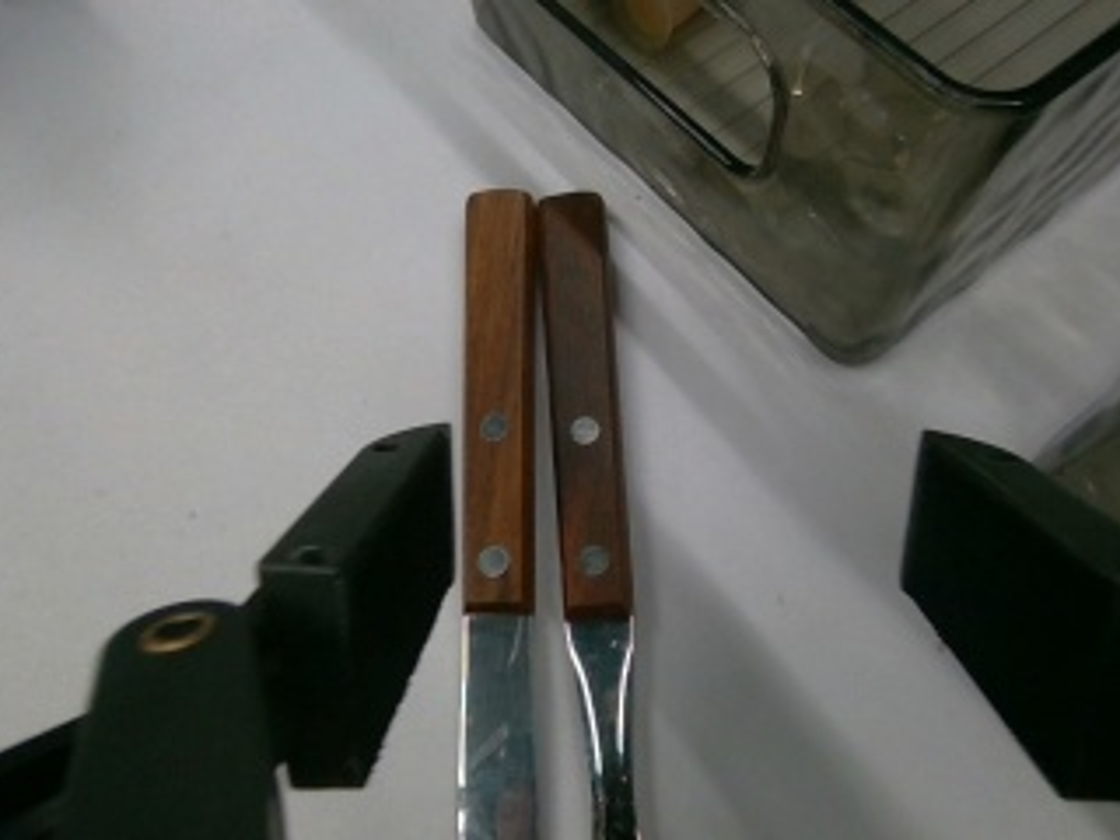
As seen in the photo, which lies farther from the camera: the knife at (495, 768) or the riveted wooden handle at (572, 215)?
The riveted wooden handle is deeper.

